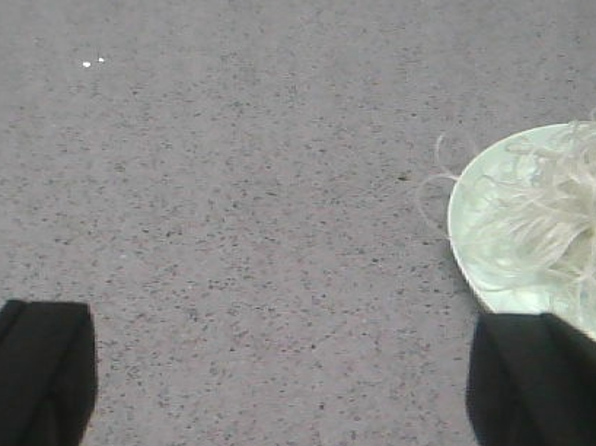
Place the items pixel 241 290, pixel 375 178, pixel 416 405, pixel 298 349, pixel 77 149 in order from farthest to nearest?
pixel 77 149 → pixel 375 178 → pixel 241 290 → pixel 298 349 → pixel 416 405

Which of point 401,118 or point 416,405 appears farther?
point 401,118

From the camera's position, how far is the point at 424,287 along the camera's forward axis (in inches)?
15.35

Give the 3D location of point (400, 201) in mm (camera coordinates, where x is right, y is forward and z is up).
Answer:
(62, 435, 13)

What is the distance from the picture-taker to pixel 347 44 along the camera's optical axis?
0.559 m

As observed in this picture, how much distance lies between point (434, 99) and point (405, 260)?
0.498 ft

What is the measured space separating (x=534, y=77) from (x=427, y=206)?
15.7 cm

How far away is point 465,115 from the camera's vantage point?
49.0 cm

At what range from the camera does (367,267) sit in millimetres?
401

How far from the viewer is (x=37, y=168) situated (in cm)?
47.3

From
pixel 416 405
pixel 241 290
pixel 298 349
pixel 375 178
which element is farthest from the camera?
pixel 375 178

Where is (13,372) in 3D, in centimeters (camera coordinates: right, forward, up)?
(-3.6, 9.0, -1.9)

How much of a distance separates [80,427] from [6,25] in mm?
583

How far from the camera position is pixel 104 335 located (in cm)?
37.7

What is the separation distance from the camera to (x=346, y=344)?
367 mm

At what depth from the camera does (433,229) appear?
418 mm

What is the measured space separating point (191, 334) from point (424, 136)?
0.209 metres

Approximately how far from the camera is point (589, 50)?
21.11 inches

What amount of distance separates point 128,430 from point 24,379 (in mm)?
266

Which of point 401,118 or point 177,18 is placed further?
point 177,18

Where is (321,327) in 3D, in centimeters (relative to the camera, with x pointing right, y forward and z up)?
(1.2, 37.5, -5.4)

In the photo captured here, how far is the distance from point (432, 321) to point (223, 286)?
0.374ft

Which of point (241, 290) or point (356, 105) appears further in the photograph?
point (356, 105)
